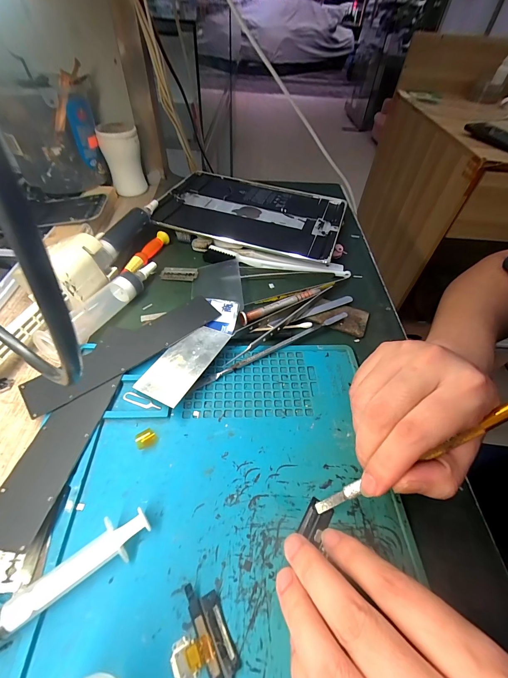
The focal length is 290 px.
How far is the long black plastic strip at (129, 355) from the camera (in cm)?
25.3
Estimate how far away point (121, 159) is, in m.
0.402
